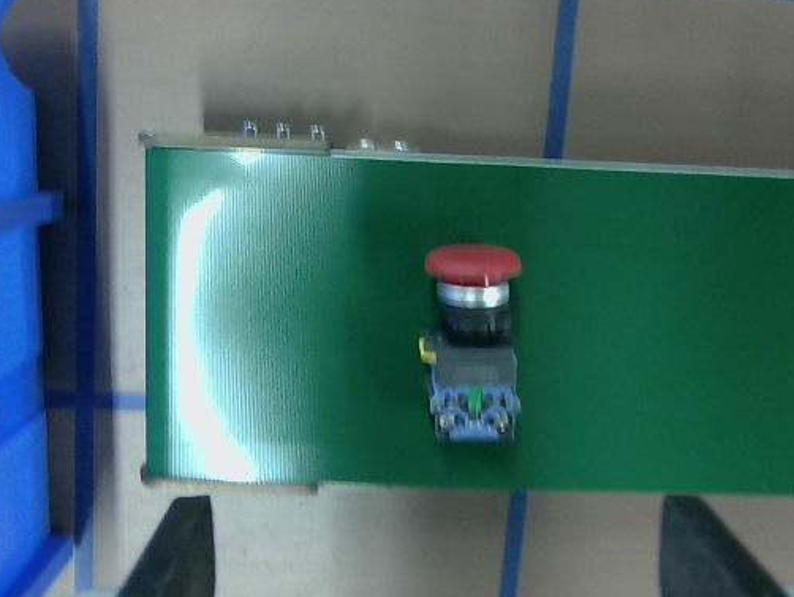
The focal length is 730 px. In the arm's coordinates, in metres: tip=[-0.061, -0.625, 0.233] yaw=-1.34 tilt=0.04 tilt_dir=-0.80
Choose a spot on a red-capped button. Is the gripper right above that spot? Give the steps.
Red-capped button: at (457, 263)
Going straight down, the gripper lands at: (406, 342)
Offset right in the image ≈ 0.022 m
Offset up in the image ≈ 0.036 m
Image right, in the arm's axes = (cos(yaw), sin(yaw)) = (cos(-1.34), sin(-1.34)) = (0.229, -0.973)
Image up, in the arm's axes = (-sin(yaw), cos(yaw)) = (0.973, 0.229)
Move = offset right * image right + offset up * image up = 0.022 * (0.229, -0.973) + 0.036 * (0.973, 0.229) = (0.040, -0.013) m
Target = tip + move = (-0.061, -0.625) + (0.040, -0.013) = (-0.021, -0.638) m
Distance to move = sqrt(0.040^2 + (-0.013)^2) = 0.042 m
Lined up (within 0.02 m)? 0.042 >= 0.02, so no
